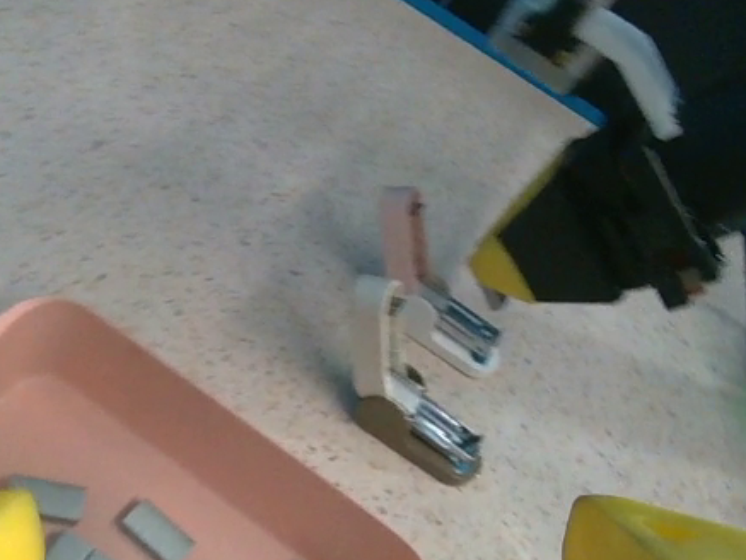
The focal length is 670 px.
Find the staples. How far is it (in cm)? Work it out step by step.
Position in the image: (156, 533)
Edges: (128, 508), (183, 558)
Apparent span = sqrt((183 - 128)**2 + (558 - 508)**2) = 74 px
True span ~ 2.7 cm
Distance from the camera = focal length * true span / apparent span = 670 * 2.7 / 74 = 24.4 cm
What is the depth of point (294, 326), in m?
0.332
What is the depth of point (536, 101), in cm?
60.1
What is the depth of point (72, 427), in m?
0.256
